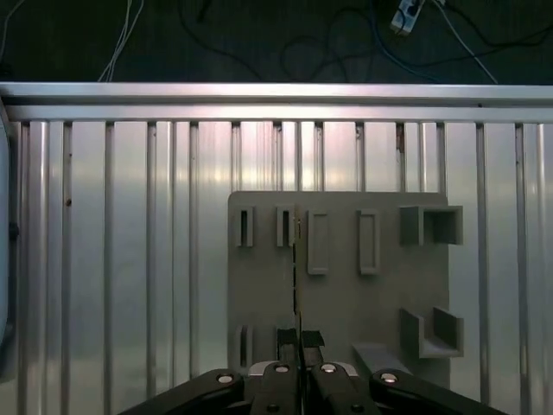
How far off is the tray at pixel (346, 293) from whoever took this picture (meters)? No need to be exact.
That's 0.32 m.
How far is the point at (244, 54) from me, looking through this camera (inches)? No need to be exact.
Depth: 45 in.
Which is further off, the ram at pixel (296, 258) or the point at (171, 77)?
My answer is the point at (171, 77).
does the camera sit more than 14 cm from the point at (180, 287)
Yes
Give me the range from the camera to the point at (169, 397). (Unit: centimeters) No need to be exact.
Around 9 cm.
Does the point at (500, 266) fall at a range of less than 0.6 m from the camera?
Yes
